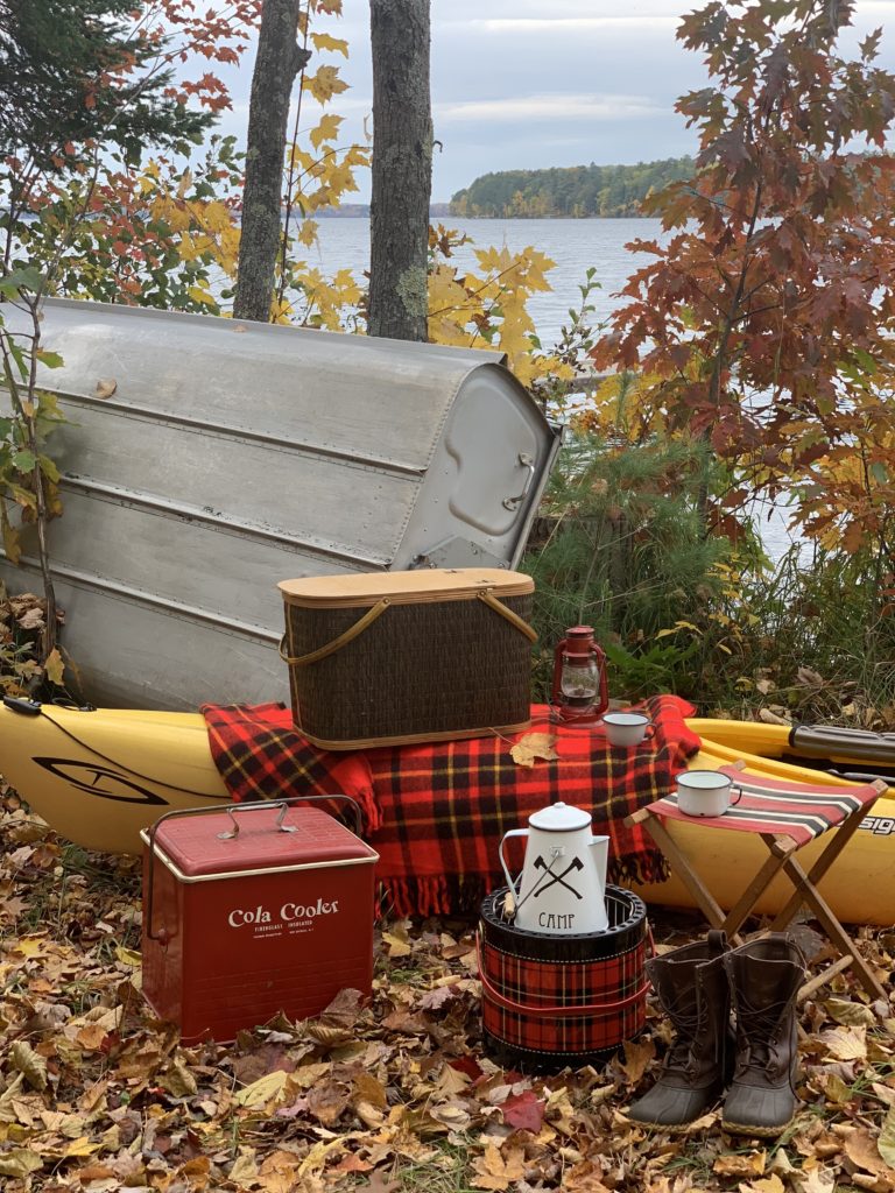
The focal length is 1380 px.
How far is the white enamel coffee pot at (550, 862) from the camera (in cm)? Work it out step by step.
Opposite edges: (559, 802), (559, 935)
True span ≈ 30.9 cm
Span in the image = 935 - 802 = 133 px
Distance from the camera = focal length × true span / span in the image = 1380 × 30.9 / 133 = 320.6 cm
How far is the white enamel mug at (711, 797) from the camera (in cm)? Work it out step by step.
Opposite edges: (674, 794), (739, 794)
True span ≈ 15.6 cm
Span in the image = 739 - 674 = 65 px
Distance from the camera = focal length × true span / span in the image = 1380 × 15.6 / 65 = 331.2 cm
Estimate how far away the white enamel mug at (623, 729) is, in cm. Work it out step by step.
Opposite edges: (603, 726), (650, 726)
True span ≈ 13.2 cm
Span in the image = 650 - 603 = 47 px
Distance from the camera = focal length × true span / span in the image = 1380 × 13.2 / 47 = 387.6 cm
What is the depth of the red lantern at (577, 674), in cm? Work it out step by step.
Opposite edges: (580, 626), (580, 723)
True span ≈ 29.5 cm
Span in the image = 723 - 626 = 97 px
Distance from the camera = focal length × true span / span in the image = 1380 × 29.5 / 97 = 419.7 cm
